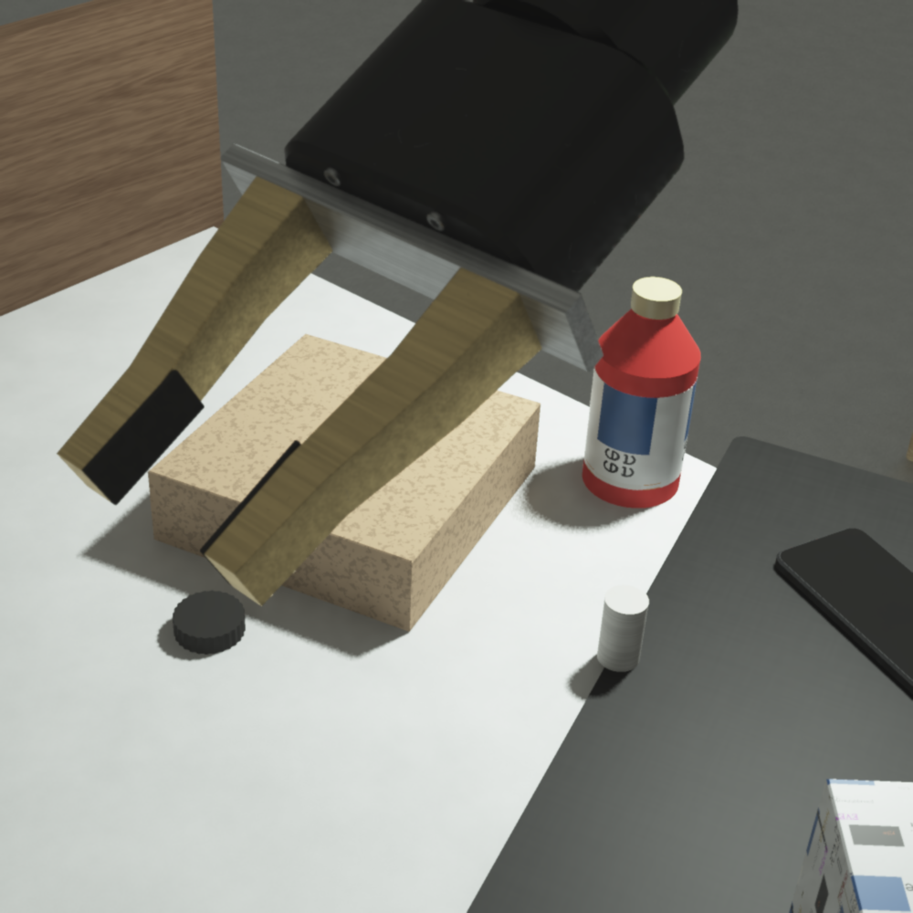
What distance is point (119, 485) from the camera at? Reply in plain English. The depth is 0.344 meters.
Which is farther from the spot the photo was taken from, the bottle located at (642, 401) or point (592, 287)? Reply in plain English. It would be point (592, 287).
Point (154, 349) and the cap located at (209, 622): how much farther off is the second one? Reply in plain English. About 0.488 meters further away.
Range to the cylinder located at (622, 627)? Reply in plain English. It's about 0.813 meters away.
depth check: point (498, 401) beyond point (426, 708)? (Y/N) Y
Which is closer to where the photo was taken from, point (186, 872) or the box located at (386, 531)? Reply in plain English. That's point (186, 872).
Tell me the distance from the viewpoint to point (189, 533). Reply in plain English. 0.896 meters.
